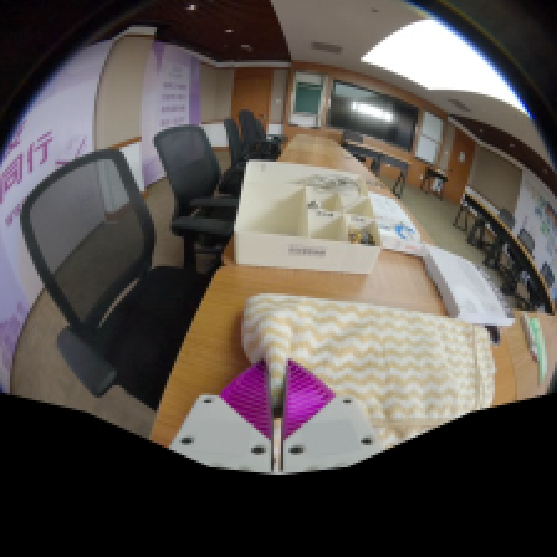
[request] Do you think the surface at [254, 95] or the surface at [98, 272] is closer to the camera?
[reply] The surface at [98, 272]
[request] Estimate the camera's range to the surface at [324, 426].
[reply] ~73 millimeters
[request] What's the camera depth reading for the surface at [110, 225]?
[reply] ~510 millimeters
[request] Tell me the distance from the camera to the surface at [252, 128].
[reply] ~1946 millimeters
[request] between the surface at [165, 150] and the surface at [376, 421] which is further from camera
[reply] The surface at [165, 150]
